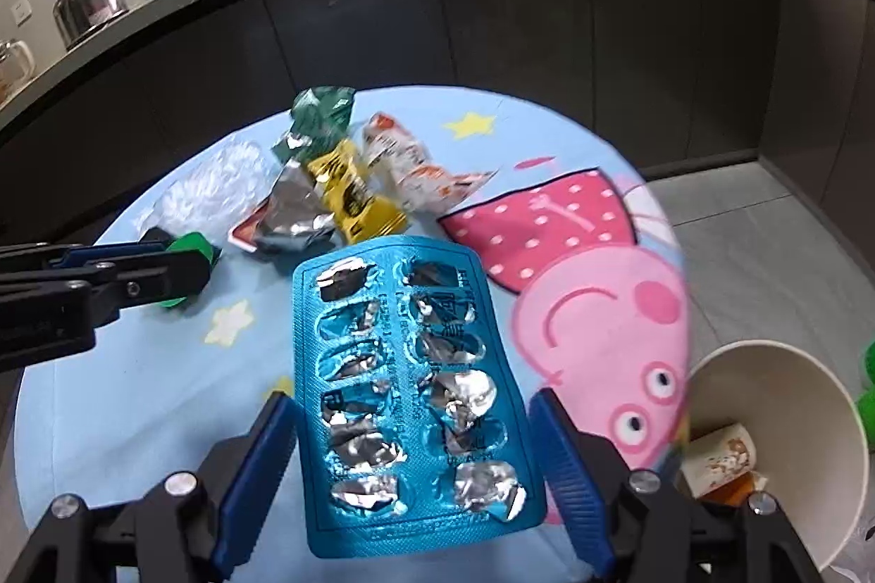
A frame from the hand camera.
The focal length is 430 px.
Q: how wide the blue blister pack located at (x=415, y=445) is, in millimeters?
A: 61 mm
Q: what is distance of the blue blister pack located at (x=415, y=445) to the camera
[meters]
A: 0.106 m
